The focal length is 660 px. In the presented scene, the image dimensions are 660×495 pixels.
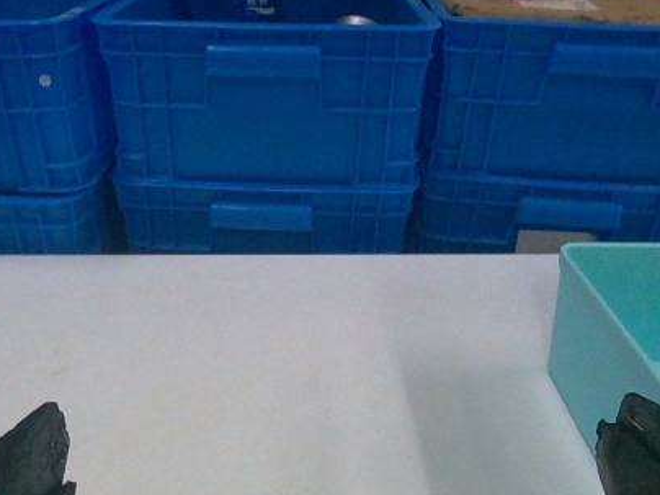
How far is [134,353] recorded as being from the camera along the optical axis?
1.650ft

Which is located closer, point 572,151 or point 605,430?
point 605,430

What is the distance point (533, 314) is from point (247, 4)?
1.840ft

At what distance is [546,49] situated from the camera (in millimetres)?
643

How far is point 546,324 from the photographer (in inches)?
22.00

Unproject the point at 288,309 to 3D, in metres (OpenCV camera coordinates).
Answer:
(-0.036, 0.053, 0.563)

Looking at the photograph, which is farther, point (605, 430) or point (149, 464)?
point (149, 464)

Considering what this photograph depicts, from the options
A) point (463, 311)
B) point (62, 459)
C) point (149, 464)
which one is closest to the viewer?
point (62, 459)

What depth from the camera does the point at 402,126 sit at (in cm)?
64.4

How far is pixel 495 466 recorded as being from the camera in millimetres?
419

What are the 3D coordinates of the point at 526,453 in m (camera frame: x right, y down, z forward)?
(0.126, 0.133, 0.430)

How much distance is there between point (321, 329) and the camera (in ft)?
1.776

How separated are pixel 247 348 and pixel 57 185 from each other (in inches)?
10.02

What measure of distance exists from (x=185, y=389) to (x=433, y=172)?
366 mm

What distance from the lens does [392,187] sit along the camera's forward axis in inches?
26.44

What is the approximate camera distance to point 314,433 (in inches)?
17.23

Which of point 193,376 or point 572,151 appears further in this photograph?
point 572,151

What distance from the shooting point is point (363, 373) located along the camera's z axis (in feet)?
1.623

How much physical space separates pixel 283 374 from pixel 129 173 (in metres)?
0.290

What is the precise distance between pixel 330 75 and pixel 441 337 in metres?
0.256

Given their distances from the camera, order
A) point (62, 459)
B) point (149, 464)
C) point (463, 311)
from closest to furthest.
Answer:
point (62, 459), point (149, 464), point (463, 311)

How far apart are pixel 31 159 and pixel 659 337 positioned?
0.546 metres

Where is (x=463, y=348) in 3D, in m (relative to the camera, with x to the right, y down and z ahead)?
(0.104, 0.080, 0.526)
